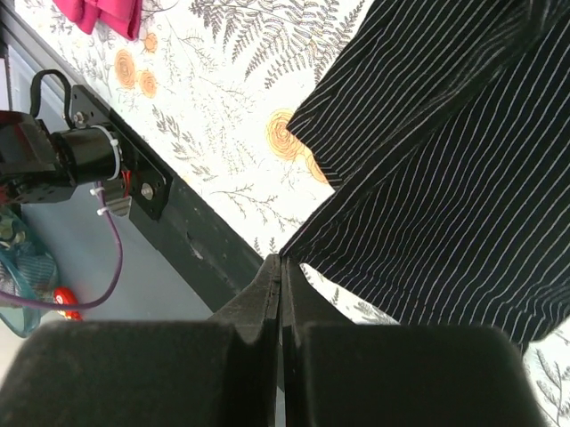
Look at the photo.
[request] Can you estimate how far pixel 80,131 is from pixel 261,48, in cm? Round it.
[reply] 24
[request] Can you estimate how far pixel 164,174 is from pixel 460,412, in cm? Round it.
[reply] 38
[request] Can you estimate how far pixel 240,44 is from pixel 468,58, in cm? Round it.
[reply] 16
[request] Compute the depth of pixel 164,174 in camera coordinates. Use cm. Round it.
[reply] 38
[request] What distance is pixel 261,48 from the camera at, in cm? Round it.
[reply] 26
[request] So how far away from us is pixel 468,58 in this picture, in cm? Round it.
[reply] 18
